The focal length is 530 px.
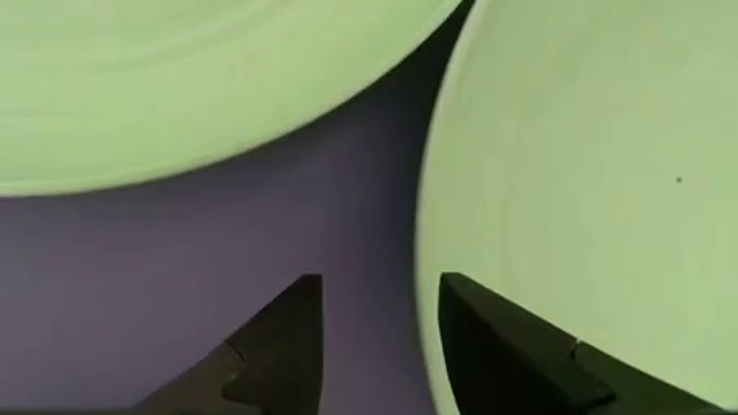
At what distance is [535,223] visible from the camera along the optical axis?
0.156 metres

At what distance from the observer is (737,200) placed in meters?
0.180

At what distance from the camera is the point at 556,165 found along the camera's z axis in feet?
0.519

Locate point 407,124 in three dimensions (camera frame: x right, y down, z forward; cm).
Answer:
(1.1, -2.4, 15.6)

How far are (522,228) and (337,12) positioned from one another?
79mm

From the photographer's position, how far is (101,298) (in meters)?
0.133

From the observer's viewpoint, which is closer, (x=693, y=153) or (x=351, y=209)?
(x=351, y=209)

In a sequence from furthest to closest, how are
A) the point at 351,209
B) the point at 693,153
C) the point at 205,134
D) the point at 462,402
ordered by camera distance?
the point at 693,153, the point at 351,209, the point at 205,134, the point at 462,402

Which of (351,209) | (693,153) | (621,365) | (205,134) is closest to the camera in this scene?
(621,365)

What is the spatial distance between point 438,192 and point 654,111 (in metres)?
0.083

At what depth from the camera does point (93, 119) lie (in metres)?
0.115

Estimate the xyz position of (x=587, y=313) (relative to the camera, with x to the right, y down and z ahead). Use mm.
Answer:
(65, 32, 163)

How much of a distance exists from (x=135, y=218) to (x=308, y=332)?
0.077 metres

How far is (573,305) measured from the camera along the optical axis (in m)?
0.161

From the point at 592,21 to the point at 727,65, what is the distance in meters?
0.054

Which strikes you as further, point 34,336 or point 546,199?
point 546,199

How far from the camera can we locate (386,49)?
11.5 cm

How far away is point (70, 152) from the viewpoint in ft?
0.358

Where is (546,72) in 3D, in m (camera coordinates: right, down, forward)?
(0.050, -0.038, 0.153)

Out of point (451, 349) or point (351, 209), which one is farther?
point (351, 209)

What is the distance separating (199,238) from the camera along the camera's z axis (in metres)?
0.140

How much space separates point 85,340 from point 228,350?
85 millimetres

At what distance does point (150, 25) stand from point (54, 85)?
0.027 m
